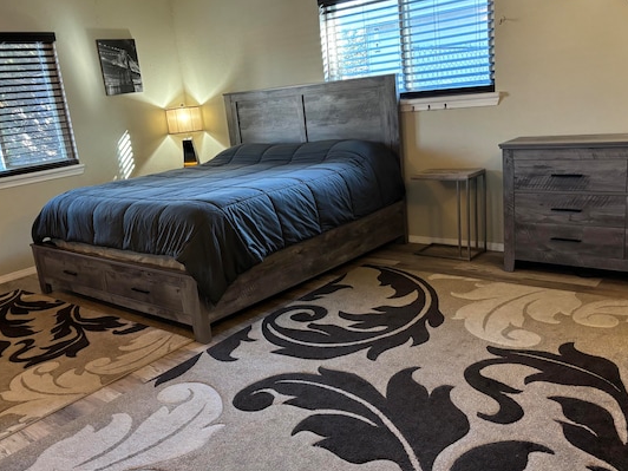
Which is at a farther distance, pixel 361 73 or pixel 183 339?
pixel 361 73

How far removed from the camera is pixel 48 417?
90.7 inches

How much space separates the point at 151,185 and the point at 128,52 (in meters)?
1.94

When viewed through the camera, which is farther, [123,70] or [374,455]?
[123,70]

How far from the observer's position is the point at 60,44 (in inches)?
178

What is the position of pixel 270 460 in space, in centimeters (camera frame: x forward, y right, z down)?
(188, -15, 77)

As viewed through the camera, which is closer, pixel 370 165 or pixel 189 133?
pixel 370 165

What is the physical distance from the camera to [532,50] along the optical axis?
351cm

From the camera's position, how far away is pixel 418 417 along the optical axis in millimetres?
2057

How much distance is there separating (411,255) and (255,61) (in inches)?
89.3

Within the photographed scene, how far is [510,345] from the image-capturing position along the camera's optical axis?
2539 millimetres

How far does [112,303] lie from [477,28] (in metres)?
3.03

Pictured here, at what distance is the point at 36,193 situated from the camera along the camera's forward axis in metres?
4.47

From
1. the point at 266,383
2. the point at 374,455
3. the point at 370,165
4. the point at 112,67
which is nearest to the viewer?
the point at 374,455

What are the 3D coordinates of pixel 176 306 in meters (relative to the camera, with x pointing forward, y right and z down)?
(2.95, -0.74, 0.38)

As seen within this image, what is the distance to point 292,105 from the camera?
4.63m

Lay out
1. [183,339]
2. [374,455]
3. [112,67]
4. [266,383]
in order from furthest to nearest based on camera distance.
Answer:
[112,67]
[183,339]
[266,383]
[374,455]

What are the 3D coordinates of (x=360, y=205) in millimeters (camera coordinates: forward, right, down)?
(3781, 319, -203)

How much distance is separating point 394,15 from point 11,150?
124 inches

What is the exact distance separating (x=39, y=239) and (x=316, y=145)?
2116 mm

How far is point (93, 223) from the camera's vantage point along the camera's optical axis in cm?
330

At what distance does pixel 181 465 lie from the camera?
6.23ft

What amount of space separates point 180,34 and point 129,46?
1.95 feet
